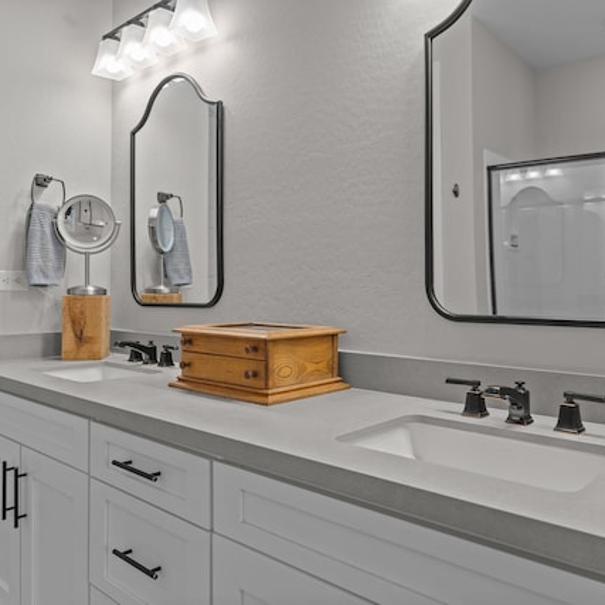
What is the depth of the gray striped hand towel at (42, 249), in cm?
225.4
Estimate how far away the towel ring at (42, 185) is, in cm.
229.1
